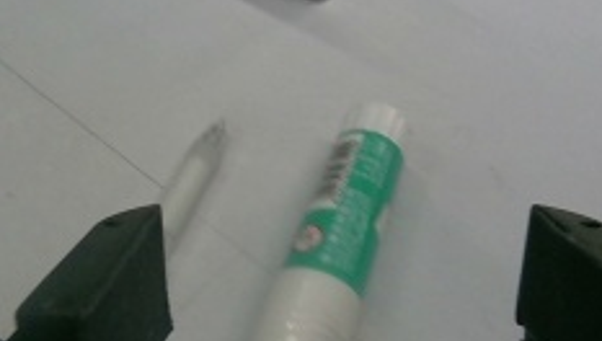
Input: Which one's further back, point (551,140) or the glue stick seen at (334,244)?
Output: point (551,140)
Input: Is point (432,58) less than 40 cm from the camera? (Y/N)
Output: Y
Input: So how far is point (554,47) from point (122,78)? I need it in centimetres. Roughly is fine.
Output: 19 cm
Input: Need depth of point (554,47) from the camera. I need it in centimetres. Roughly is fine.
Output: 26 cm
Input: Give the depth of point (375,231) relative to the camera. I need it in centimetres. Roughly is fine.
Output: 17 cm
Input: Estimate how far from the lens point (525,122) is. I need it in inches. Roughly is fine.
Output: 9 in
